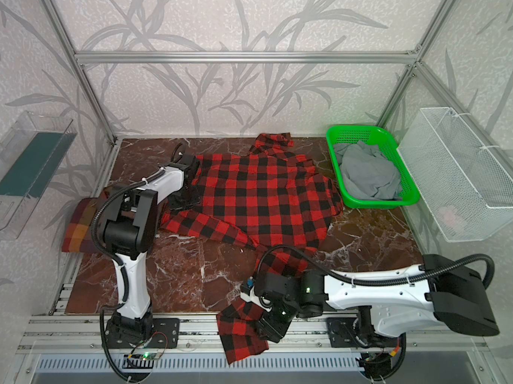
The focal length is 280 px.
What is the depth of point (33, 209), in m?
0.631
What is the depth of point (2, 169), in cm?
69.1
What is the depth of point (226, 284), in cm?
84.4
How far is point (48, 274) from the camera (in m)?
0.864
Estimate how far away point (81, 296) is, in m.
0.826
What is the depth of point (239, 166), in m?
1.108
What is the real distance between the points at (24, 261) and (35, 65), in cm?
56.5
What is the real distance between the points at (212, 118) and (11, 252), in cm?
82.2
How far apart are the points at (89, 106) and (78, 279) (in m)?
0.648
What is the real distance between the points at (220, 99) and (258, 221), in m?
0.522
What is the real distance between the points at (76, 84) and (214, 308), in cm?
91.4
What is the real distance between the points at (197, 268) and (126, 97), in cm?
72.6
